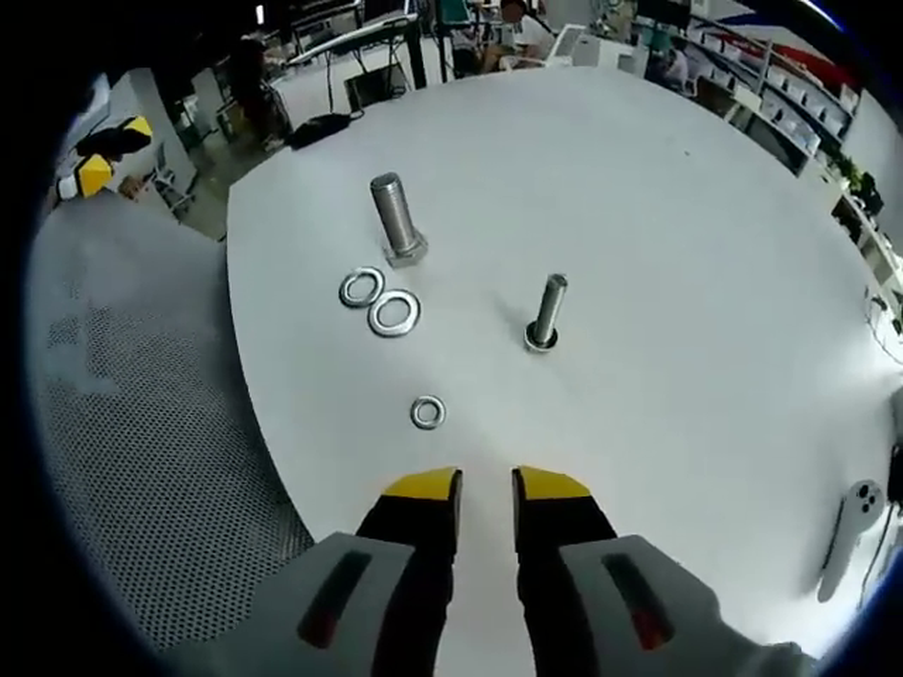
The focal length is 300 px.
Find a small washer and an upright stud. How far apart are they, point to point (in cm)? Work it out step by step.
Small washer: pixel (426, 412), depth ≈ 16.0 cm
Upright stud: pixel (545, 312), depth ≈ 14.1 cm
Difference in the image plane ≈ 8.1 cm
Depth difference = 16.0 - 14.1 = 1.9 cm
Total distance = √(difference in the image plane² + depth difference²) = √(8.1² + 1.9²) = 8.3 cm
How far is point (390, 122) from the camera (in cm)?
35.6
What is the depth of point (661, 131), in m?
0.340
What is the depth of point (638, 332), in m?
0.175
